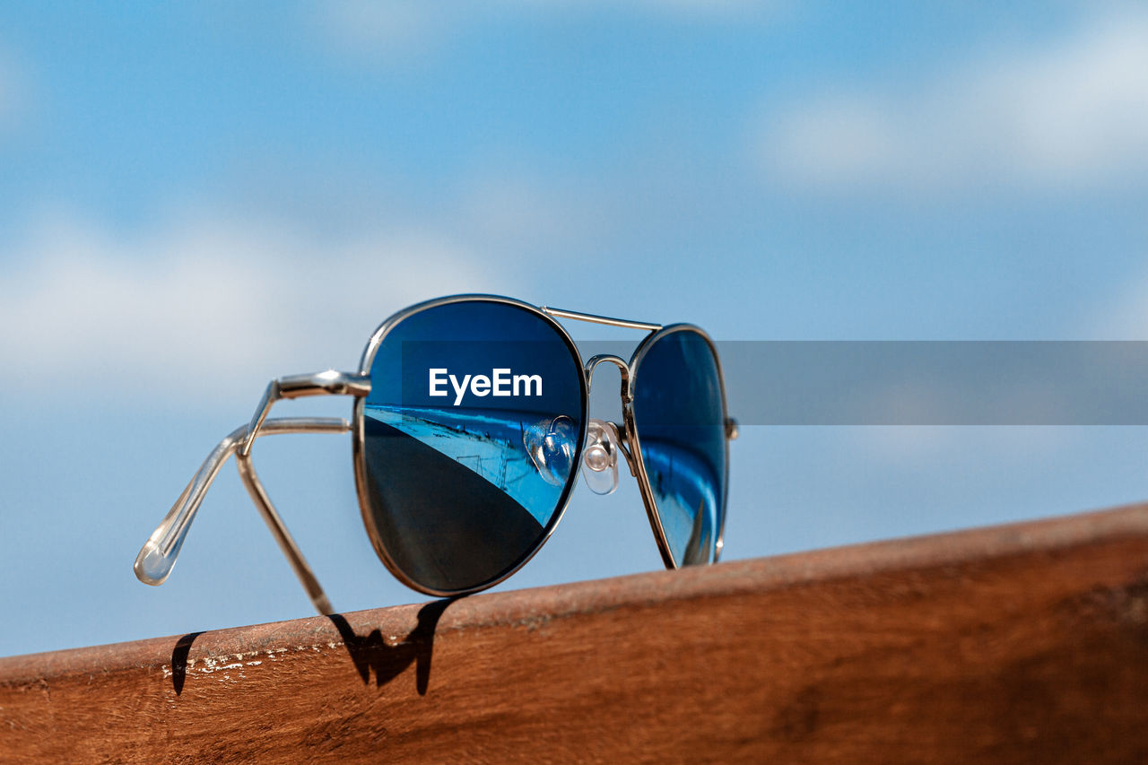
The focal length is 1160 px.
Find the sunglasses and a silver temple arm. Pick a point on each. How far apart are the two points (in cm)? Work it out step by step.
Sunglasses: at (492, 442), depth ≈ 22.1 cm
Silver temple arm: at (241, 447), depth ≈ 21.4 cm
Offset across the image ≈ 4.6 cm
Depth offset = 22.1 − 21.4 = 0.7 cm
Total distance = √(offset across the image² + depth offset²) = √(4.6² + 0.7²) = 4.7 cm
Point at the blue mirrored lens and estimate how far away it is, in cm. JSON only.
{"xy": [470, 439], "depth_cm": 21.7}
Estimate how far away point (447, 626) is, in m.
0.160
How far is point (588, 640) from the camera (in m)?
0.150
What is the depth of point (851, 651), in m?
0.135
